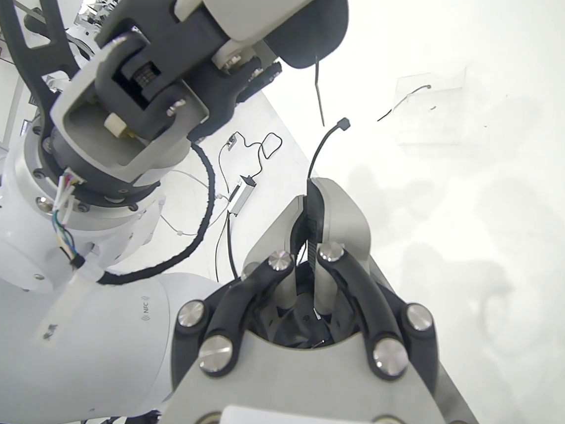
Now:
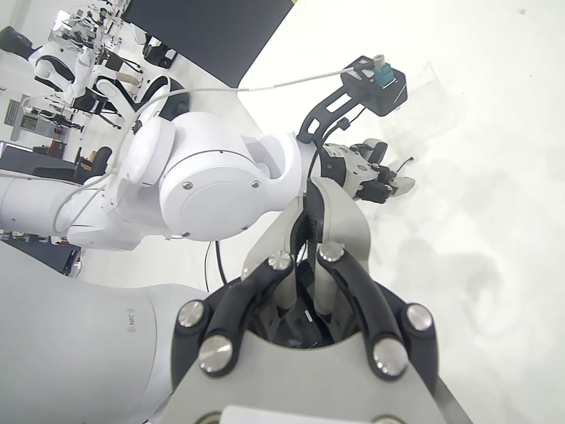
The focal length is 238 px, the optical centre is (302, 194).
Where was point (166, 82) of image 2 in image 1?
hidden
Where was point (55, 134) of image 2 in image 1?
hidden
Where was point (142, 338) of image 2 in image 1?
[155, 327]
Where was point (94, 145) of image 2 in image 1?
hidden
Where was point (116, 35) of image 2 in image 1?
hidden
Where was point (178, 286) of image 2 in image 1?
[192, 276]
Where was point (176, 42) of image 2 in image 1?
hidden
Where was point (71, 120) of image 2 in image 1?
hidden
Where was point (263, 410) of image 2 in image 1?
on the gripper
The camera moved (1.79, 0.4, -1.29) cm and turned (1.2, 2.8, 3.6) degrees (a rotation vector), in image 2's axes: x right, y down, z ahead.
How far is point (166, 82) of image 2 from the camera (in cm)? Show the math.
In image 1: hidden, so can't triangulate
Depth ≈ 230.8 cm
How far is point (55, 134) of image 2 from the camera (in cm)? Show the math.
In image 1: hidden, so can't triangulate
Depth ≈ 380.2 cm
